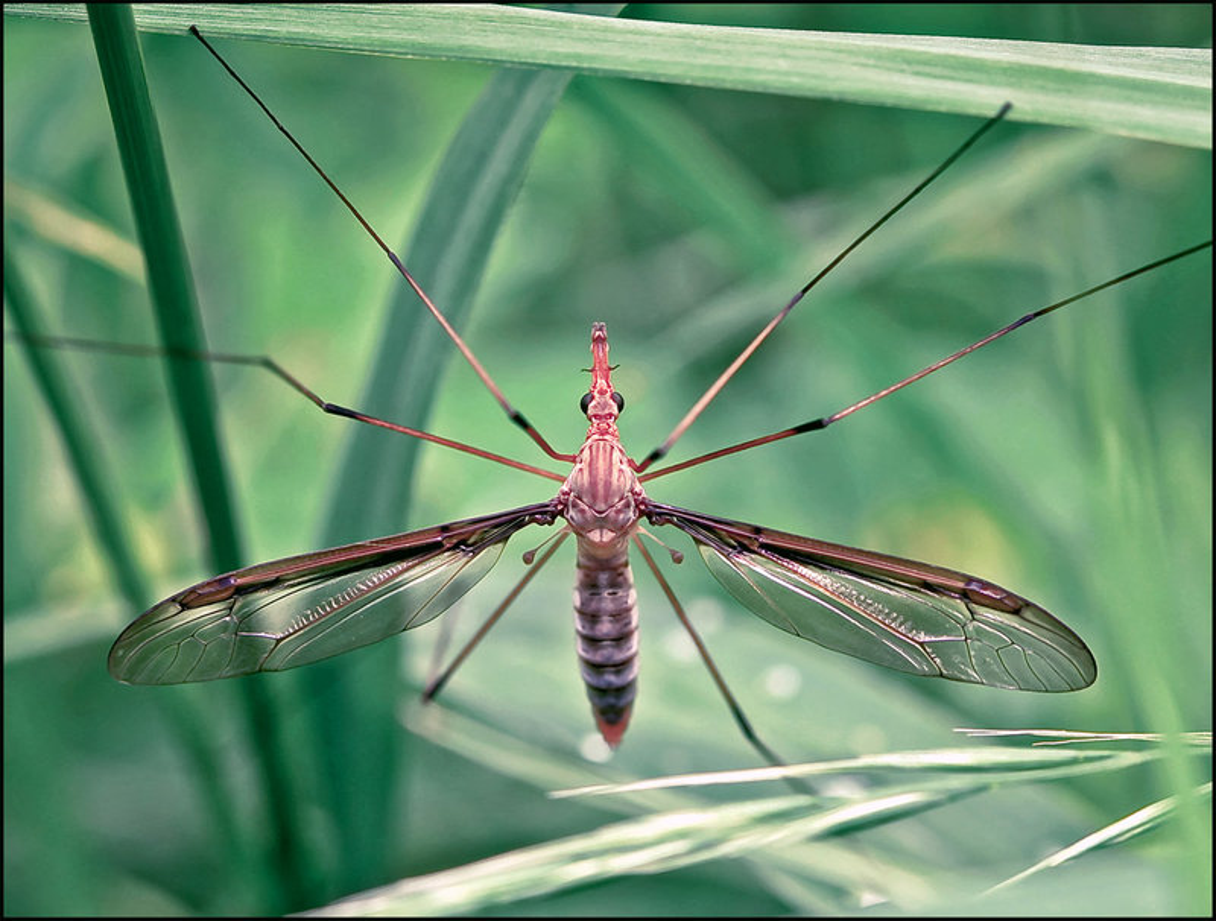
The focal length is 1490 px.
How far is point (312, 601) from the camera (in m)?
0.066
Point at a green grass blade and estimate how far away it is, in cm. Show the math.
Pixel: (411, 398)
Endpoints: (344, 885), (496, 76)
Span in pixels = √((496 - 344)² + (885 - 76)²) = 823 px
True span ≈ 3.6 cm
Depth = focal length · true span / span in pixels = 1490 · 3.6 / 823 = 6.5 cm
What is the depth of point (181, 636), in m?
0.063
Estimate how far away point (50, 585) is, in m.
0.092
